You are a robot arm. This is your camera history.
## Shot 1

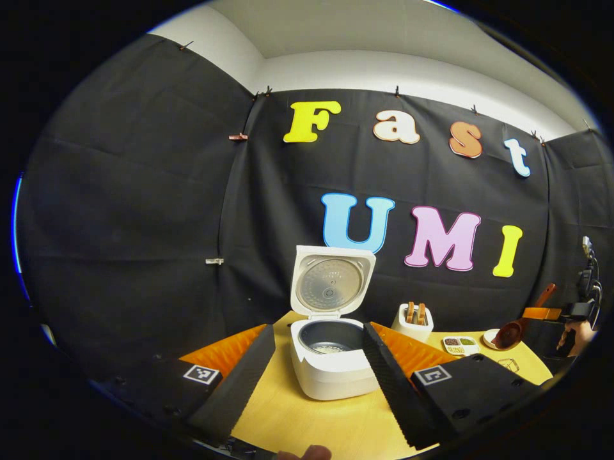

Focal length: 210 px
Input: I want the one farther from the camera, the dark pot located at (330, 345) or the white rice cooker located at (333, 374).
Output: the dark pot
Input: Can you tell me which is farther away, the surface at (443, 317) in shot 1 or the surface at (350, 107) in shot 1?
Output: the surface at (350, 107) in shot 1
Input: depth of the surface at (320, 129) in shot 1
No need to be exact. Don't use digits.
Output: thirty-seven inches
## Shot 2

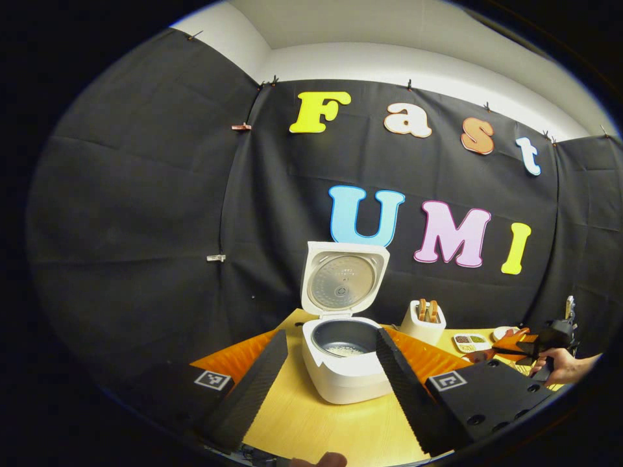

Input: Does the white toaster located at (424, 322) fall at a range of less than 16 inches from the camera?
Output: no
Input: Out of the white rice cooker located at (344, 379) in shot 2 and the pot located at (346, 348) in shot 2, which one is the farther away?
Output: the pot
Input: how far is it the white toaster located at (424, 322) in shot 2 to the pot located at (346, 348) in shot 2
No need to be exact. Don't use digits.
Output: ten inches
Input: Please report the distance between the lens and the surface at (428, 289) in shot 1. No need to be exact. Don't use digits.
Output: twenty-nine inches
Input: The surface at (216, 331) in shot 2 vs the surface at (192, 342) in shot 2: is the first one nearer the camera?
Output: no
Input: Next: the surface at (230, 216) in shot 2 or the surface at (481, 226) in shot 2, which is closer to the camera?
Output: the surface at (481, 226) in shot 2
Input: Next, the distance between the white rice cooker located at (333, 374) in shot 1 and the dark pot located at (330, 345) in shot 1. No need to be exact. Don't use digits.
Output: eleven inches
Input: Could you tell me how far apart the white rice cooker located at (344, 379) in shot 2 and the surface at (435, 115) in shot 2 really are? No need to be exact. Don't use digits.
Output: forty-seven inches
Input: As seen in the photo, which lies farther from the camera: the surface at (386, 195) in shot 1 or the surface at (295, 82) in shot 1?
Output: the surface at (295, 82) in shot 1
